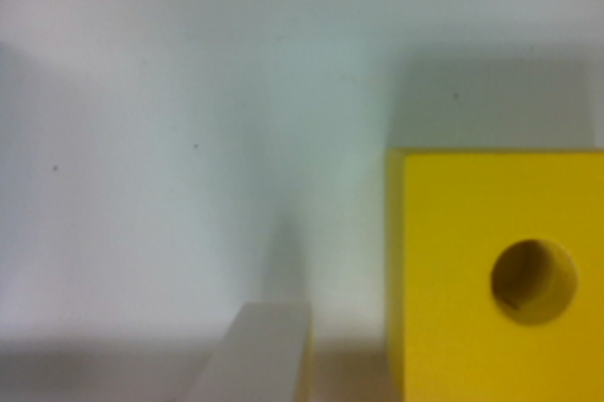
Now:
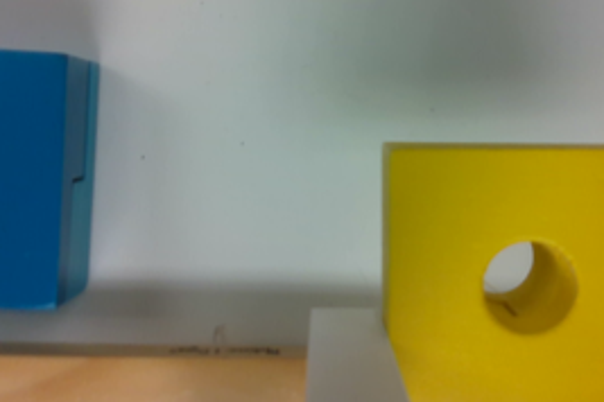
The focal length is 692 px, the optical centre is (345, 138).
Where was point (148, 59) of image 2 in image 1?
[61, 30]
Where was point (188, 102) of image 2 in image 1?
[120, 90]
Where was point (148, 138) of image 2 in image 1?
[63, 141]
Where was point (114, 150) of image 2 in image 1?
[15, 158]
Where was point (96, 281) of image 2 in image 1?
out of view
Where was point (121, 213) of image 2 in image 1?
[26, 247]
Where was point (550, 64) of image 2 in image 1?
out of view
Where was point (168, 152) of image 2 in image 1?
[92, 160]
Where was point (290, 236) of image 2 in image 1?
[266, 274]
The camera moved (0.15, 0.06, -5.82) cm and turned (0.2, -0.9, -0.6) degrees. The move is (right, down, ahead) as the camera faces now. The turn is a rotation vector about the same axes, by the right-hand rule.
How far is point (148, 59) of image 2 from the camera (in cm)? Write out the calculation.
In image 1: (61, 30)
Lens distortion: small
Without the rotation = (61, 30) rotated by (-0.2, 0.9, 0.6) degrees = (75, 30)
Shift in x = 75 - 148 = -73 px
Pixels from centre = 75 - 345 = -270 px
Depth = (focal length * move right - pixels from centre * move ahead) / shift = (692 * 0.15 - (-270) * (-5.82)) / (-73) = (103.8 - 1571.4) / (-73) = -1467.6 / (-73) = 20.1 cm
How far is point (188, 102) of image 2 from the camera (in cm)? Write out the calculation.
In image 1: (120, 90)
Lens distortion: small
Without the rotation = (120, 90) rotated by (-0.2, 0.9, 0.6) degrees = (133, 90)
Shift in x = 133 - 188 = -55 px
Pixels from centre = 133 - 345 = -212 px
Depth = (focal length * move right - pixels from centre * move ahead) / shift = (692 * 0.15 - (-212) * (-5.82)) / (-55) = (103.8 - 1233.84) / (-55) = -1130.04 / (-55) = 20.5 cm
